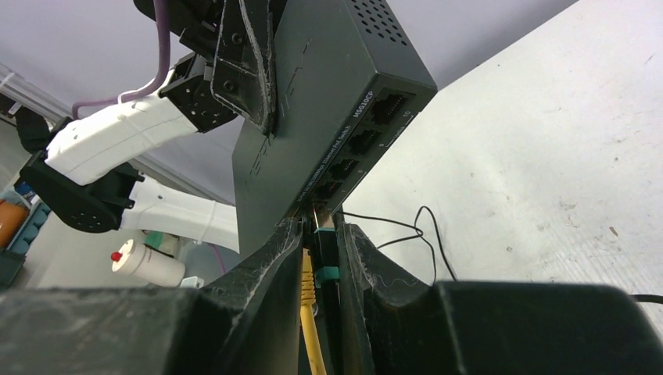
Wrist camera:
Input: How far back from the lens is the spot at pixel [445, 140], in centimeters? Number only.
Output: 60.2
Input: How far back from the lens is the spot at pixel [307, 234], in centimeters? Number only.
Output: 14.4
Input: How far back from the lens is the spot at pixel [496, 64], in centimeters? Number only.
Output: 61.9
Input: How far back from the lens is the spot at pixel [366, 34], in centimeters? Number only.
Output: 11.0
